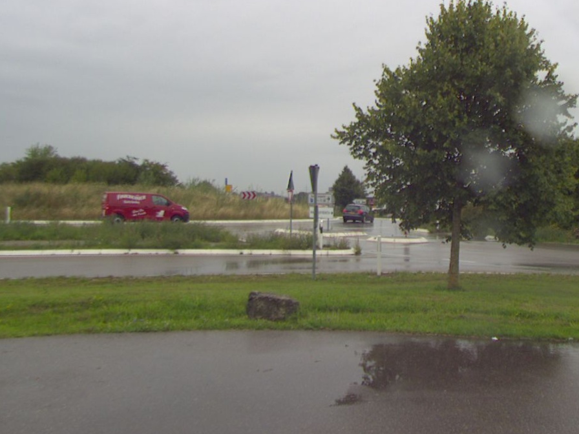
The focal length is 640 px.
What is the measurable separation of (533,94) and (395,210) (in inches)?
135

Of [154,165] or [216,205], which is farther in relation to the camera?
[154,165]

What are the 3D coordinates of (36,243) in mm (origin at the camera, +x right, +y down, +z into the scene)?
(-9316, 939, 25204)

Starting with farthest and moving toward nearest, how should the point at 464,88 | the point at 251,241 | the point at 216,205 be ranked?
the point at 216,205 > the point at 251,241 > the point at 464,88

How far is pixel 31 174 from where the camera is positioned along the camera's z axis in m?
56.6

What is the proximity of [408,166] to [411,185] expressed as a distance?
130cm

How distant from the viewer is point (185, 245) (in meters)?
25.2

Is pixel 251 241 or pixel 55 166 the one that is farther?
pixel 55 166

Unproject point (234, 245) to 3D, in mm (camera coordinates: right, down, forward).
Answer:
(-2033, 1034, 25381)

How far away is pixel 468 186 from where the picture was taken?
12.5 m

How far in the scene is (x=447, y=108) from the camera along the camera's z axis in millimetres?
11123

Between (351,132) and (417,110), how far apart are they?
5.78ft

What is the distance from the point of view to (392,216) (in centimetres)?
1269

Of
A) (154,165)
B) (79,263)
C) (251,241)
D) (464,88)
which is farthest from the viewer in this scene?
(154,165)

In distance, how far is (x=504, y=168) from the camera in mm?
11914

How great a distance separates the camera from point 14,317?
7814mm

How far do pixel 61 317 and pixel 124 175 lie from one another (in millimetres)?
53390

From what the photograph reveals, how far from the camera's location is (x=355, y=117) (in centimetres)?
1279

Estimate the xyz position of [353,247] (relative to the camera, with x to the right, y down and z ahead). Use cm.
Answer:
(255, 115, 2515)

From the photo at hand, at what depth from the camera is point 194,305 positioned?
329 inches

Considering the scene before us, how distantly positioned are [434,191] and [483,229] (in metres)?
2.36

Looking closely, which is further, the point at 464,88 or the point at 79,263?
the point at 79,263

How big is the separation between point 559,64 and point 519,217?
3.25 meters
